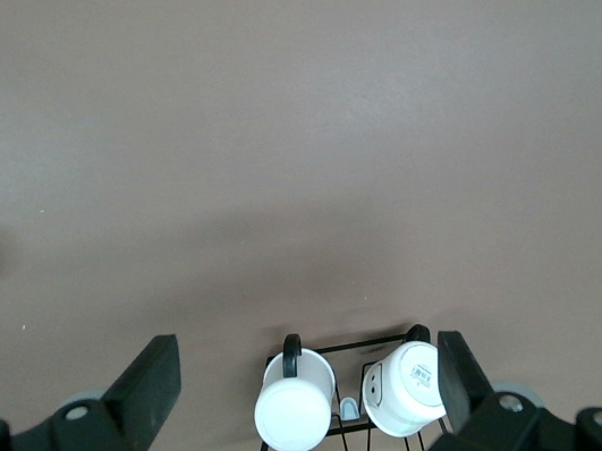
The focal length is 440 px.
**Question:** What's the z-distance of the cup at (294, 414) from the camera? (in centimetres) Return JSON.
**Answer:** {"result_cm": 47.9}

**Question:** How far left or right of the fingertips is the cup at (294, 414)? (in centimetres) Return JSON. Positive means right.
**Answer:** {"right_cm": -3.5}

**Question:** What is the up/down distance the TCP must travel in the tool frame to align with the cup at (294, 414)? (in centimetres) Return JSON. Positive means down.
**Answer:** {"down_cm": 23.2}

